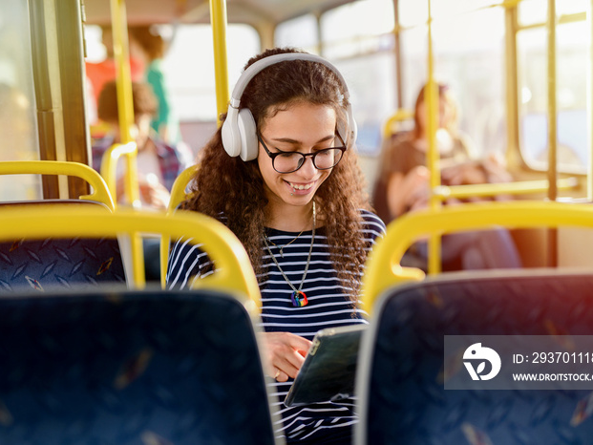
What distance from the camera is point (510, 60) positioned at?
4.45m

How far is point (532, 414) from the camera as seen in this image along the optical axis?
810 mm

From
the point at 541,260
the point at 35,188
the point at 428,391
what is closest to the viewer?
the point at 428,391

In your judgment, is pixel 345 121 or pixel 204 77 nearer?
pixel 345 121

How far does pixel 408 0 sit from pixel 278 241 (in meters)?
3.80

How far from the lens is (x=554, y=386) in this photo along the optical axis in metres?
0.81

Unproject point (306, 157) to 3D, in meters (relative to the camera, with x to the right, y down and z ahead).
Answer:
(0.02, -0.14, 1.45)

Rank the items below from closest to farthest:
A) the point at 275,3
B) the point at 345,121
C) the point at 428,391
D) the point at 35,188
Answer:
1. the point at 428,391
2. the point at 345,121
3. the point at 35,188
4. the point at 275,3

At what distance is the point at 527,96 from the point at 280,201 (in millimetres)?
3349

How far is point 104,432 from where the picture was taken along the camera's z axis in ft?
2.43

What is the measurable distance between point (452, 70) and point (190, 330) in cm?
484

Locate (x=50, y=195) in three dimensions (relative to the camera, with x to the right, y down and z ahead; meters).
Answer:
(-0.83, -0.09, 2.25)

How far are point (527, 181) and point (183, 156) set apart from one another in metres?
2.23

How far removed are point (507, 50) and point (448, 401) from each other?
4083 millimetres

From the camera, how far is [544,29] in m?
4.05

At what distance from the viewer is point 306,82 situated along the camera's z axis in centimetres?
147

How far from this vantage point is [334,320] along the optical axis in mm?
1435

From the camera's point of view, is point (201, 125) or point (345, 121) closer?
point (345, 121)

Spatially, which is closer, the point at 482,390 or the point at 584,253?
the point at 482,390

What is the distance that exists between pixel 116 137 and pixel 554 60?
2.79 meters

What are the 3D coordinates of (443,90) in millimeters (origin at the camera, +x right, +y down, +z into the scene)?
(1003, -902, 4599)

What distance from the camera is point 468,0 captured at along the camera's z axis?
4322 mm

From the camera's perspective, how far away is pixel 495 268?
12.8 feet
